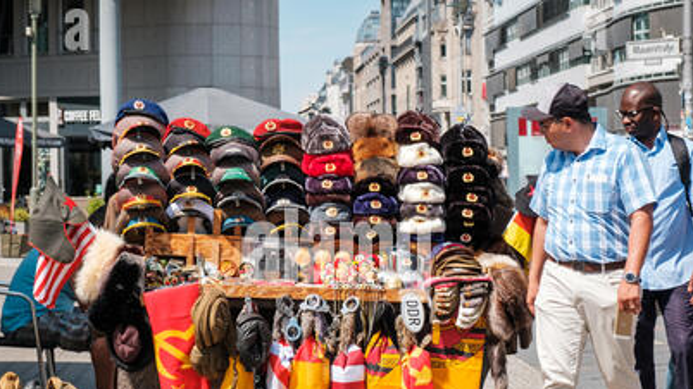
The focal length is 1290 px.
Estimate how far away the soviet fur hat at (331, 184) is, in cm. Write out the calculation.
Edge pixels: (304, 185), (353, 185)
Real size ≈ 30.4 cm
Size in pixels = 353 − 304 = 49 px
Depth = focal length × real size / size in pixels = 1290 × 30.4 / 49 = 800.3 cm
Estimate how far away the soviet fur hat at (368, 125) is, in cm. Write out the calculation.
Edge pixels: (346, 127), (396, 122)
Real size ≈ 32.4 cm
Size in pixels = √((396 − 346)² + (127 − 122)²) = 50 px
Depth = focal length × real size / size in pixels = 1290 × 32.4 / 50 = 835.9 cm
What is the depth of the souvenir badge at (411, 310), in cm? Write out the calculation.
Edge pixels: (413, 292), (413, 333)
Real size ≈ 23.3 cm
Size in pixels = 333 − 292 = 41 px
Depth = focal length × real size / size in pixels = 1290 × 23.3 / 41 = 733.1 cm
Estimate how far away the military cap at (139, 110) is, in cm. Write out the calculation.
Edge pixels: (115, 118), (169, 121)
Real size ≈ 36.8 cm
Size in pixels = √((169 − 115)² + (121 − 118)²) = 54 px
Depth = focal length × real size / size in pixels = 1290 × 36.8 / 54 = 879.1 cm
